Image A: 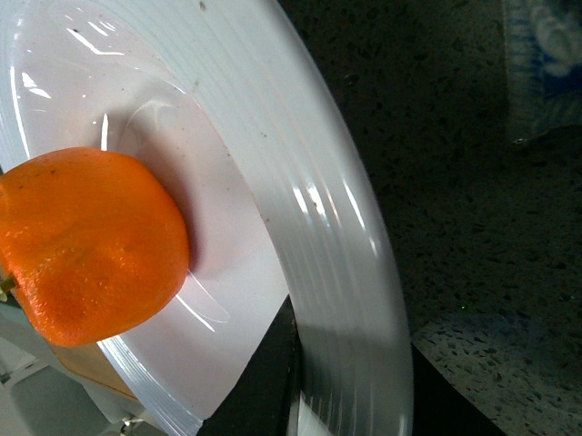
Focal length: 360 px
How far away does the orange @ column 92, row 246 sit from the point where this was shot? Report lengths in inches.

4.5 inches

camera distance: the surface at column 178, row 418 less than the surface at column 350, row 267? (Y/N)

N

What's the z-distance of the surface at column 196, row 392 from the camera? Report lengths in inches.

6.8 inches

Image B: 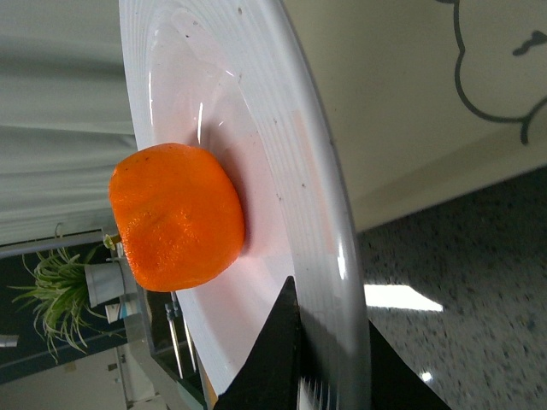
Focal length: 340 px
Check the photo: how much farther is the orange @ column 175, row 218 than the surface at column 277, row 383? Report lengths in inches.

3.0 inches

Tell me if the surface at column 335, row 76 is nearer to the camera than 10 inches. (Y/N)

Y

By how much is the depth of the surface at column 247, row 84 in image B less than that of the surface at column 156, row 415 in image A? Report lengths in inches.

4.7 inches

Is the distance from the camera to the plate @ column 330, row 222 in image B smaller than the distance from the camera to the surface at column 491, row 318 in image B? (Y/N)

Y

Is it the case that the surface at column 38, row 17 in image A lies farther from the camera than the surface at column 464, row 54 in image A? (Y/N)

Y

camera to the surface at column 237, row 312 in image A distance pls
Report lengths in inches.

5.9 inches

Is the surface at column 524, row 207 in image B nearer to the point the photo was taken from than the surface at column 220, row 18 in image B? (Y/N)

N

